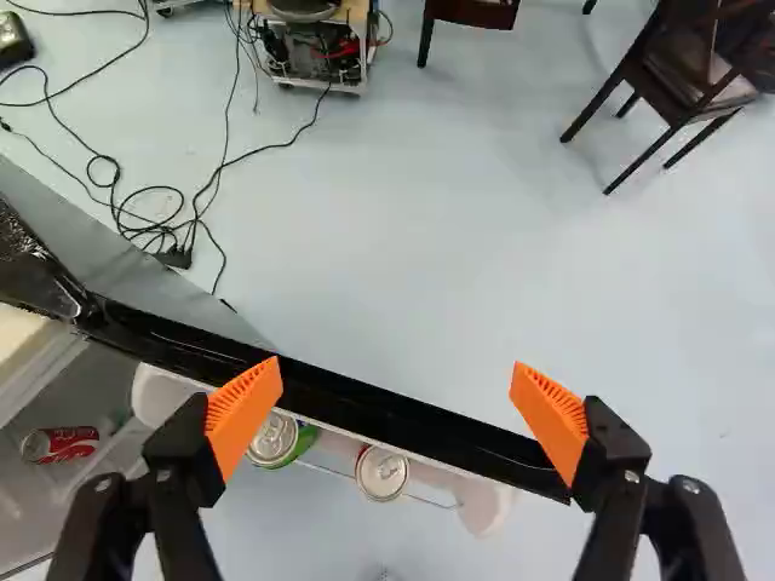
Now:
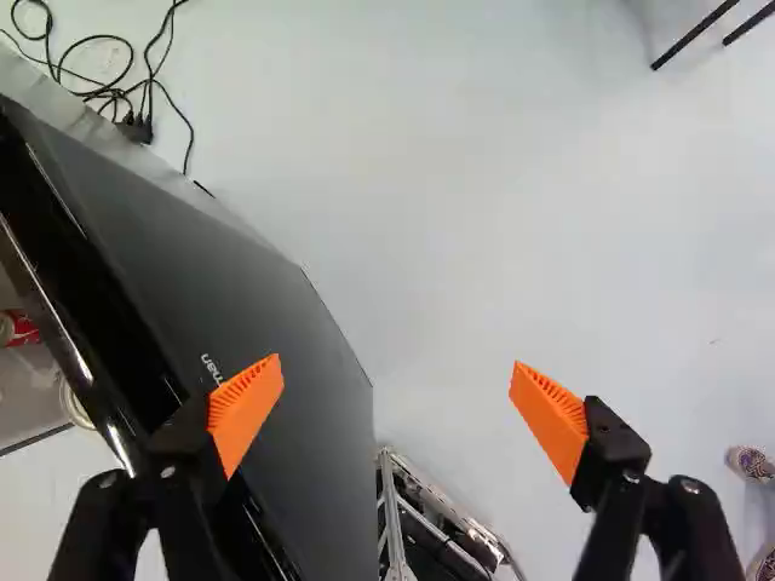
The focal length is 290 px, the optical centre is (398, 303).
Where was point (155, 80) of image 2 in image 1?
[200, 220]
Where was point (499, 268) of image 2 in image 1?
[494, 366]
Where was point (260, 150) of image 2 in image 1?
[280, 271]
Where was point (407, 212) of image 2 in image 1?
[405, 318]
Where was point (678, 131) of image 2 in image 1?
[638, 239]
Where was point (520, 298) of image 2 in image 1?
hidden
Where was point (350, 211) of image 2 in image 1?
[354, 319]
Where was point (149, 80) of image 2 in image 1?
[195, 220]
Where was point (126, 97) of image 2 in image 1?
[173, 233]
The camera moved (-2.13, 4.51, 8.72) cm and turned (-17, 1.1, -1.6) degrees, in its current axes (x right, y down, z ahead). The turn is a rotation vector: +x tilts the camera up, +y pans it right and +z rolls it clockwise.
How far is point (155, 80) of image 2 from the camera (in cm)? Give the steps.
Same point in image 1: (200, 220)
Lens distortion: too large to triangulate
Estimated depth ≈ 91.8 cm
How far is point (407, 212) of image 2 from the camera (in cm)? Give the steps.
Same point in image 1: (405, 318)
Lens distortion: small
With the camera's turn undone = (405, 318) rotated by (17, -1.1, 1.6) degrees = (400, 231)
Parallax in y = 231 - 212 = 19 px
Pixels from centre = 231 - 303 = -72 px
Depth = (focal length · move down - pixels from centre · move ahead) / parallax = (290 · 4.51 - (-72) · 8.72) / 19 = (1307.9 - (-627.84)) / 19 = 1935.74 / 19 = 101.9 cm
